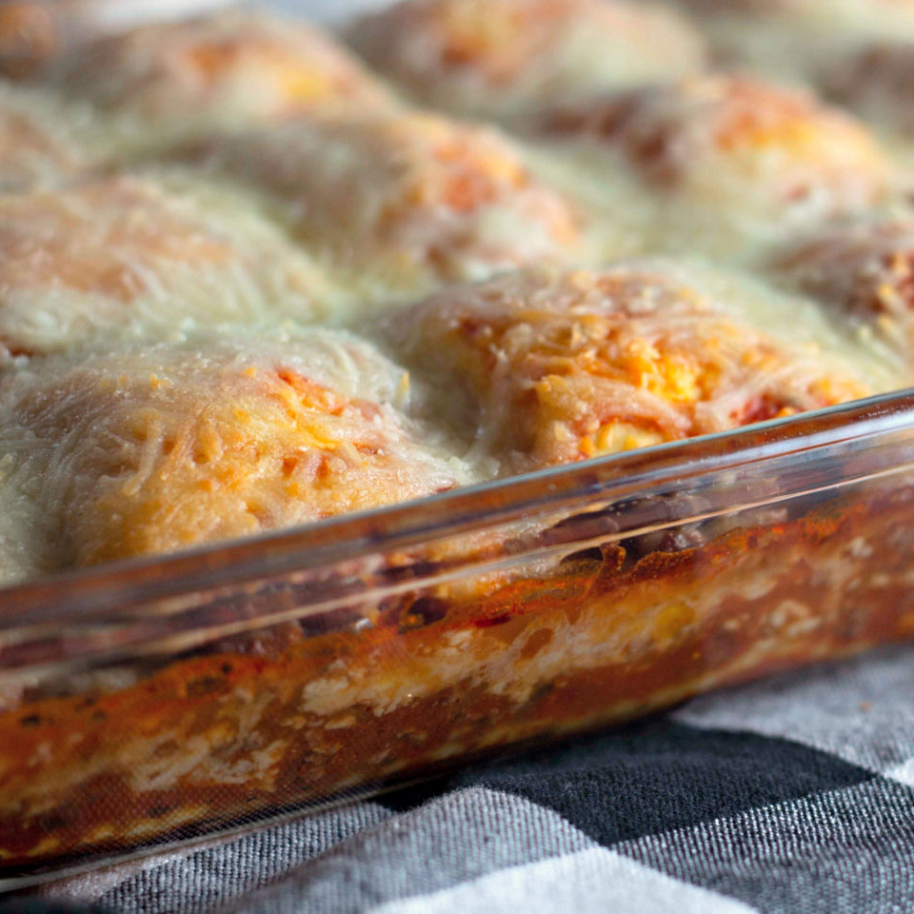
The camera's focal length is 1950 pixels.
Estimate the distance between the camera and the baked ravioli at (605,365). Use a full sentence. From the viewpoint of this photo, the baked ravioli at (605,365) is 10 inches away.
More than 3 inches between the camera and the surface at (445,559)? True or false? true
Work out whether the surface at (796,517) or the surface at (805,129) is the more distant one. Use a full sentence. In this photo, of the surface at (796,517) and the surface at (805,129), the more distant one is the surface at (805,129).
